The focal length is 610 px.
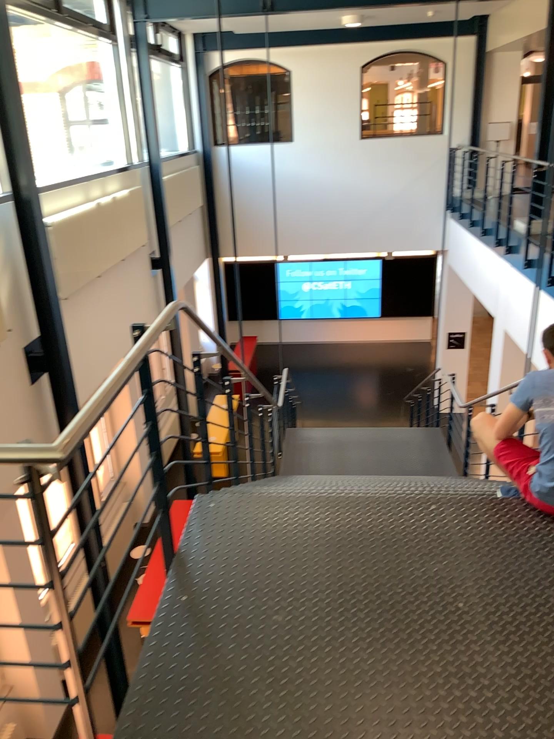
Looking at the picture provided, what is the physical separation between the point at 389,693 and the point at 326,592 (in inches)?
18.1

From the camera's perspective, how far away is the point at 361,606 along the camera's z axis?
216 centimetres

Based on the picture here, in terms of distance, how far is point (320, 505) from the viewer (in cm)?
275

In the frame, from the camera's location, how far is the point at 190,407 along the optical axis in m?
3.25

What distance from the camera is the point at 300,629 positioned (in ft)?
6.80

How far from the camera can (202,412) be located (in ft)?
11.3

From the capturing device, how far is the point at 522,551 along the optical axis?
7.82 ft

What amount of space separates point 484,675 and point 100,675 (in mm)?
1154

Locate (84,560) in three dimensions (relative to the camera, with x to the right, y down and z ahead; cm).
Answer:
(-56, 58, 180)

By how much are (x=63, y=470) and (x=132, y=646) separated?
0.78 meters

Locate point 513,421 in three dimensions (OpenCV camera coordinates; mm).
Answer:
(1047, 264, 2701)

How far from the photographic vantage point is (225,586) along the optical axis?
228cm

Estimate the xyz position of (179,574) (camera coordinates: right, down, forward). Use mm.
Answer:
(-373, 820, 2361)

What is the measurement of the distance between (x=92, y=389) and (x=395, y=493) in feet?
5.21

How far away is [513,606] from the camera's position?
2.12m

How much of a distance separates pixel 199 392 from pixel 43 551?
74.4 inches

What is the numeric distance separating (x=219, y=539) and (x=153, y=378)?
722 mm

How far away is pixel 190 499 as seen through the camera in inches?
117
